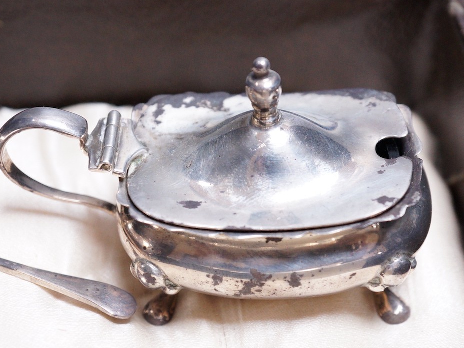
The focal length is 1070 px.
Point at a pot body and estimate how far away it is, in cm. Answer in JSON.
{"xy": [276, 252], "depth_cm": 21.6}
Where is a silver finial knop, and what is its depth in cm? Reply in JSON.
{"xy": [263, 93], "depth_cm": 21.7}
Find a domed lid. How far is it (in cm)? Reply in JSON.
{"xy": [271, 156], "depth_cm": 22.1}
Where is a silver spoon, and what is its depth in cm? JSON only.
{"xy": [57, 281], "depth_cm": 23.8}
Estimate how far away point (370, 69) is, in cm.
29.3
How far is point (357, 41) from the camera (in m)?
0.289
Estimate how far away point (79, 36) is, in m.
0.283
